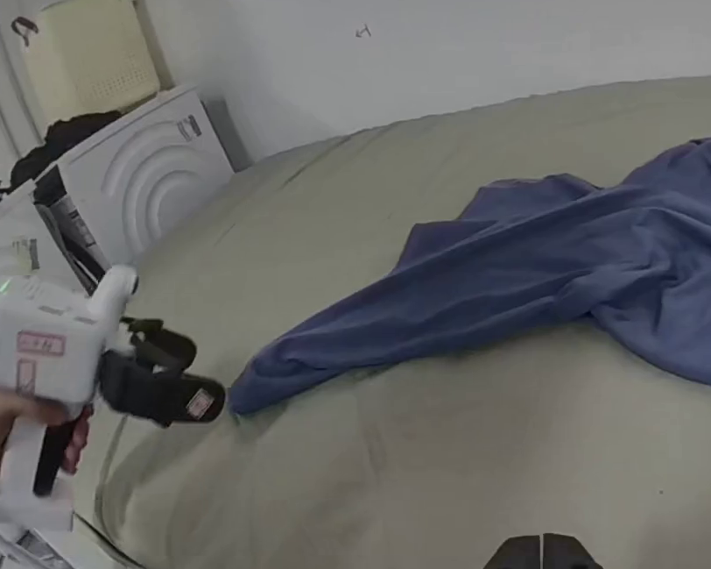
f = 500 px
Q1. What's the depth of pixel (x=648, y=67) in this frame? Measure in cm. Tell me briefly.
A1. 94.9 centimetres from the camera.

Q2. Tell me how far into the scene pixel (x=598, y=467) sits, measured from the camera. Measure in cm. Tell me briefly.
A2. Its depth is about 25.6 centimetres.

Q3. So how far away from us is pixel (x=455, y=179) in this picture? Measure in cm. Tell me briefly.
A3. Roughly 74.4 centimetres from the viewpoint.

